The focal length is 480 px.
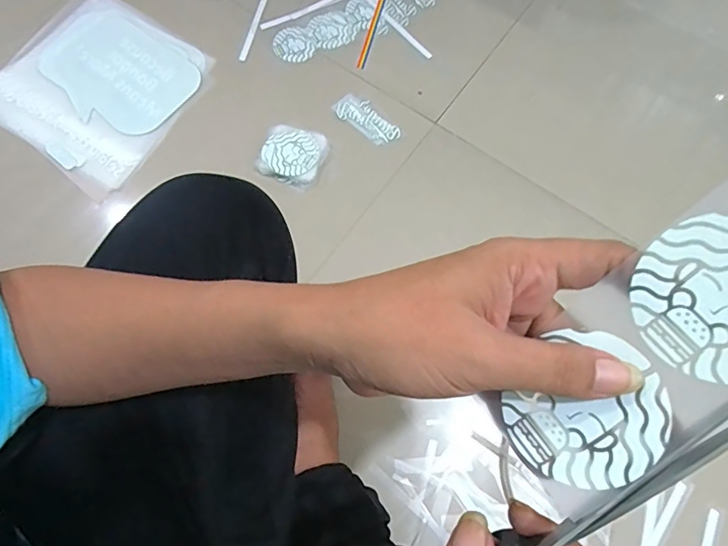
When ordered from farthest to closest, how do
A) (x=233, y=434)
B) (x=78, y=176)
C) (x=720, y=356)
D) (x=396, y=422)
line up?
(x=78, y=176), (x=396, y=422), (x=233, y=434), (x=720, y=356)

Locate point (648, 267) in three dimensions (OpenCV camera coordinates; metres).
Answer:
(0.121, -0.002, 0.204)

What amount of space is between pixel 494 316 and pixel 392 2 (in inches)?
28.54

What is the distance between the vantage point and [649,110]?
696 millimetres

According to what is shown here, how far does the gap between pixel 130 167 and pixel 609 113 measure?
2.266ft

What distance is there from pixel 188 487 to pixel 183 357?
0.557 ft

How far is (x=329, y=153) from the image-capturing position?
681 mm

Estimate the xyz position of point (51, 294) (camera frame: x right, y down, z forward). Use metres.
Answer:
(-0.189, 0.013, 0.290)

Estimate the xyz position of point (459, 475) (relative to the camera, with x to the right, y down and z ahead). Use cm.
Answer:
(10.9, 23.1, 54.8)

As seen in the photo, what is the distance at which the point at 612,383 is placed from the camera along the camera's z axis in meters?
0.203

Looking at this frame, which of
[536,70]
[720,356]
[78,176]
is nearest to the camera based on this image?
[720,356]

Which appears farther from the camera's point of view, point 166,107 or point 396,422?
point 166,107

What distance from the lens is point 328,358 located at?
8.86 inches

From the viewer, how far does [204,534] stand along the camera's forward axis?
1.234 feet

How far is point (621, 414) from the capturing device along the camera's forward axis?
0.687 ft

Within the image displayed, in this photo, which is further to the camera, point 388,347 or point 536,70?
point 536,70

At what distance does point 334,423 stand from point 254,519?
0.130 m

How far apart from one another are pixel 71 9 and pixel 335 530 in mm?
840

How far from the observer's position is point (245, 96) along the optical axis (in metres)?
0.708

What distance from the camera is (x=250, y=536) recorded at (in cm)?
40.9

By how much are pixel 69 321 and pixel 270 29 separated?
0.632 metres

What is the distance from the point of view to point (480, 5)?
0.780 meters

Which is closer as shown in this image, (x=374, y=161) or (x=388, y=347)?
(x=388, y=347)
